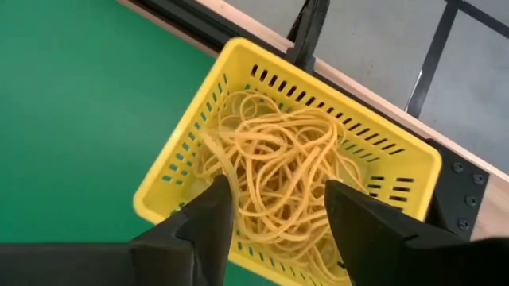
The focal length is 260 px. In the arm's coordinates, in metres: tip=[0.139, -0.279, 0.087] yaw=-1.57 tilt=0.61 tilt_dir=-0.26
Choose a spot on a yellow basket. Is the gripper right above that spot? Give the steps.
Yellow basket: at (398, 161)
Where the gripper would land: (262, 192)
Error right in the image: about 0.096 m
Error up in the image: about 0.022 m
Image right, in the arm's axes = (cos(yaw), sin(yaw)) = (cos(-1.57), sin(-1.57)) = (0.001, -1.000)
Image up, in the arm's axes = (-sin(yaw), cos(yaw)) = (1.000, 0.001)
Move = error right * image right + error up * image up = 0.096 * (0.001, -1.000) + 0.022 * (1.000, 0.001) = (0.022, -0.096) m
Goal = tip + move = (0.139, -0.279) + (0.022, -0.096) = (0.161, -0.375) m
Distance to move = sqrt(0.022^2 + (-0.096)^2) = 0.098 m
Lined up (within 0.02 m)? 0.098 >= 0.02, so no
